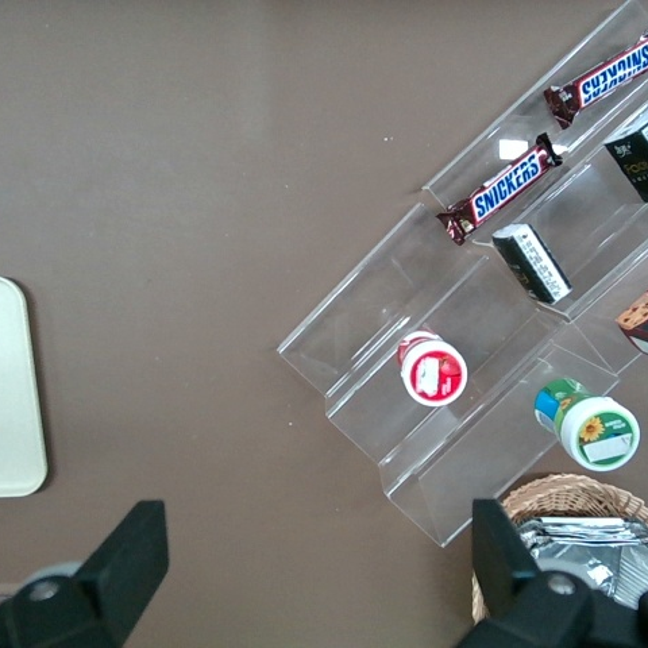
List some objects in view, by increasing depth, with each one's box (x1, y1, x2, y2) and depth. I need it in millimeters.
white and green jar: [535, 378, 640, 471]; 367 mm
white and red jar: [397, 329, 468, 406]; 409 mm
small black box: [493, 224, 571, 304]; 419 mm
brown chocolate bar: [437, 134, 562, 244]; 501 mm

